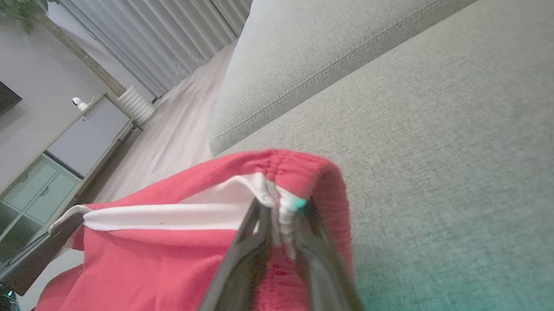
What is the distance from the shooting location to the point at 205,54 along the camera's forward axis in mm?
3604

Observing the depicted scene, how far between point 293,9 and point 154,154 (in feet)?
5.558

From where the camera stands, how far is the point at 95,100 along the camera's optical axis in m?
2.585

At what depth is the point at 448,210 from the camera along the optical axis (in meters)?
0.110

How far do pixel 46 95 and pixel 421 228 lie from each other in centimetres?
327.9

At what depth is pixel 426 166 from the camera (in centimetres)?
13.2

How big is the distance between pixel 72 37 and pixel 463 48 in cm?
386.5

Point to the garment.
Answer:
[142, 269]

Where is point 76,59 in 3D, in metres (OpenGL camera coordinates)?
(-2.093, 1.002, -2.964)

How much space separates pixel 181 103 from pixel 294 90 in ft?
8.193

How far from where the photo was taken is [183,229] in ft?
0.480

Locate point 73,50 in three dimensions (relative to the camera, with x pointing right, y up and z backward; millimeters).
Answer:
(-2070, 1064, -2892)

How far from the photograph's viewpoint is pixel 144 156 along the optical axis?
84.72 inches

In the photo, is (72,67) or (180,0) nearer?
(72,67)

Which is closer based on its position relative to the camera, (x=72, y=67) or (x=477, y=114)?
(x=477, y=114)

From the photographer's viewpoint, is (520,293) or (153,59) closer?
(520,293)

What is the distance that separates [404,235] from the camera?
0.113 metres

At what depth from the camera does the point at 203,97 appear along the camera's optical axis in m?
2.329
